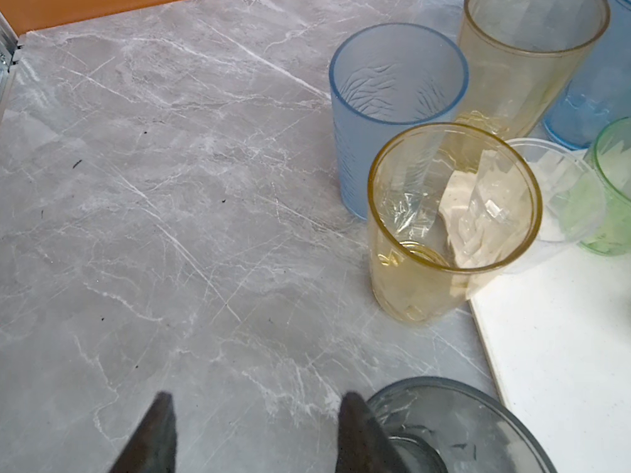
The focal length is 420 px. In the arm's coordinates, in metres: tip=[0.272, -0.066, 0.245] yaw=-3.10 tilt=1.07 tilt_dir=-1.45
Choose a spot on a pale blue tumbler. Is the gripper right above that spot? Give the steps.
Pale blue tumbler: pixel (400, 70)
Going straight down, the gripper lands at: (301, 464)
Gap right in the image ≈ 0.092 m
Gap up in the image ≈ 0.222 m
Image right, in the arm's axes = (cos(yaw), sin(yaw)) = (cos(-3.10), sin(-3.10)) = (-0.999, -0.042)
Image up, in the arm's axes = (-sin(yaw), cos(yaw)) = (0.042, -0.999)
Move = gap right × image right + gap up × image up = 0.092 × (-0.999, -0.042) + 0.222 × (0.042, -0.999) = (-0.083, -0.226) m
Target = tip + move = (0.272, -0.066) + (-0.083, -0.226) = (0.189, -0.292) m
Distance to move = √((-0.083)² + (-0.226)²) = 0.241 m
Lined up (within 0.02 m)? 0.241 ≥ 0.02, so no
